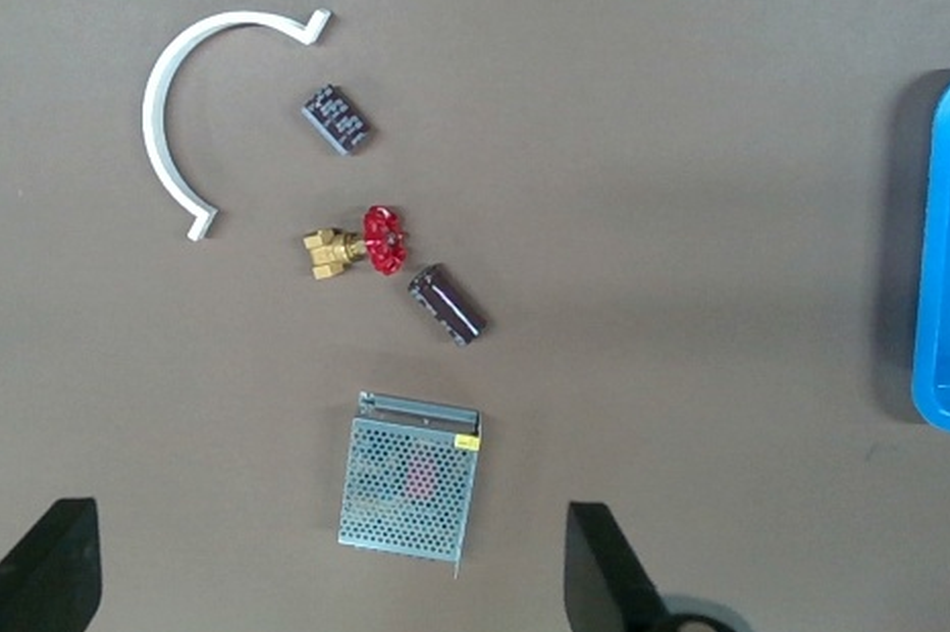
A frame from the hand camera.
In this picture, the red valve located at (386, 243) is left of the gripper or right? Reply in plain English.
The lateral correction needed for the red valve located at (386, 243) is to the right.
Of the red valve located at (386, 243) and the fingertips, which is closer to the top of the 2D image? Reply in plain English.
The red valve located at (386, 243) is nearer the top of the 2D image than the fingertips.
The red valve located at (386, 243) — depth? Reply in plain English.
The red valve located at (386, 243) has a depth from the camera of 57.5 centimeters.
